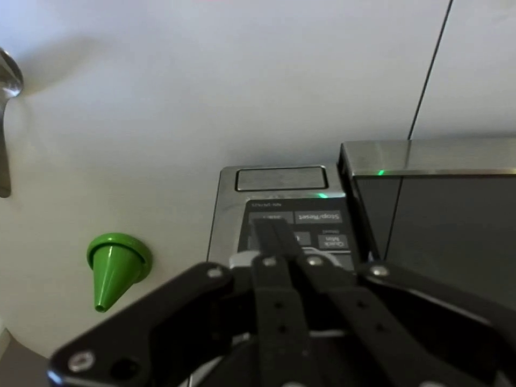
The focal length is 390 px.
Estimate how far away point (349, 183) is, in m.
0.259
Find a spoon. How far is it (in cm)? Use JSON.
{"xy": [1, 123], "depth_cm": 34.0}
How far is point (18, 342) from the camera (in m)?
0.563
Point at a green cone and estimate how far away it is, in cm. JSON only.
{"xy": [116, 269], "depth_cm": 38.9}
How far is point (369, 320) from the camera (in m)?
0.092
